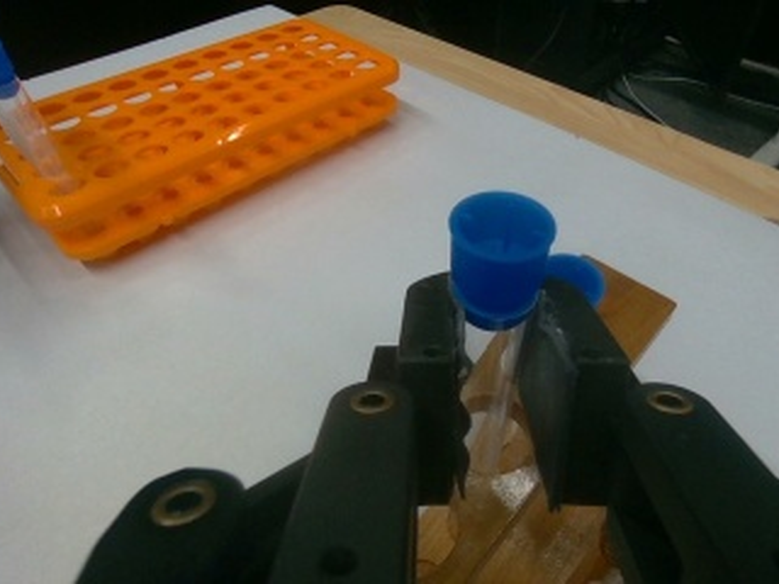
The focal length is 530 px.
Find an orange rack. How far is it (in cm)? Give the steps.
Pixel: (174, 132)
Edges: (16, 197), (397, 70)
Span in the image = √((397 − 16)² + (197 − 70)²) = 402 px
Physical span ≈ 23.5 cm
Distance from the camera = focal length × physical span / span in the image = 530 × 23.5 / 402 = 31.0 cm
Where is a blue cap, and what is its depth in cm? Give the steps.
Pixel: (500, 225)
Edges: (501, 193), (501, 329)
Span in the image = 329 − 193 = 136 px
Physical span ≈ 2.1 cm
Distance from the camera = focal length × physical span / span in the image = 530 × 2.1 / 136 = 8.2 cm
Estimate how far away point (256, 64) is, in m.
0.367
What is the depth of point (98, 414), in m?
0.233
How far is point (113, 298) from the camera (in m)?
0.281
